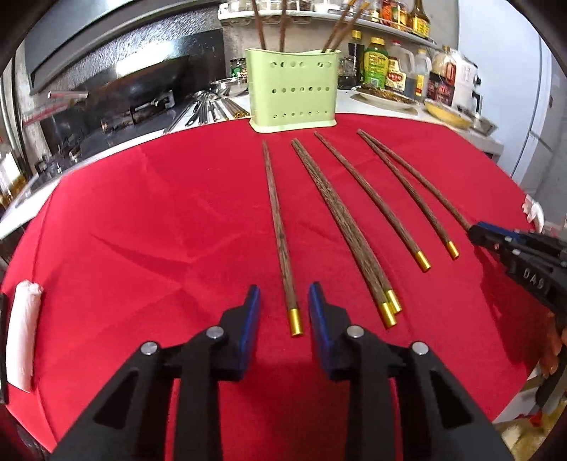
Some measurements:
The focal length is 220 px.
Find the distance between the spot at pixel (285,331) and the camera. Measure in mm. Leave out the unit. 117
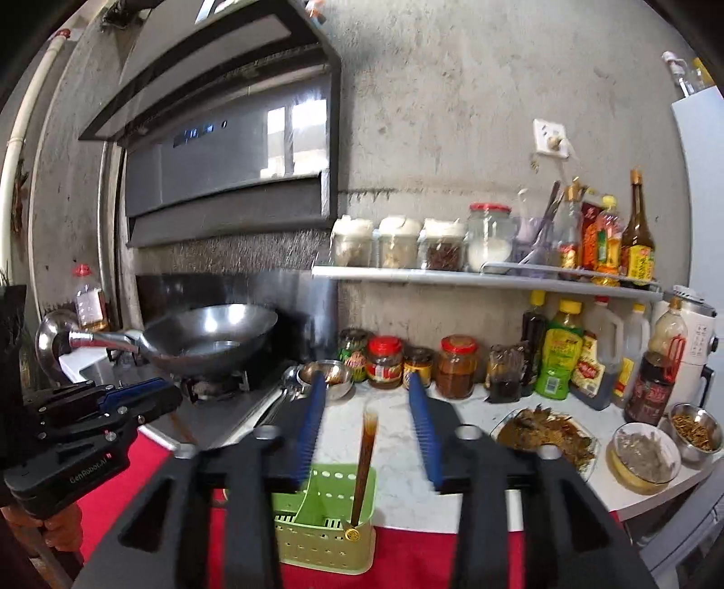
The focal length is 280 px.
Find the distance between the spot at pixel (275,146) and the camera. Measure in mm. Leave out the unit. 569
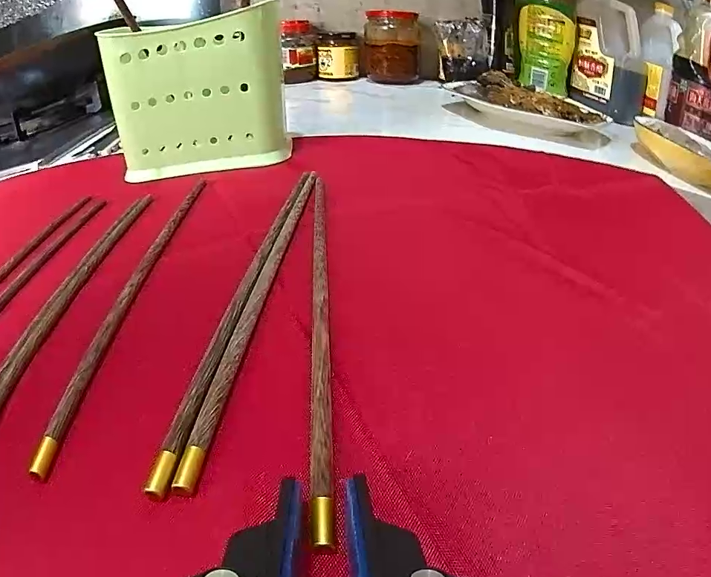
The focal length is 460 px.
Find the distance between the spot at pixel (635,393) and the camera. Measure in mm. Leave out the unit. 161
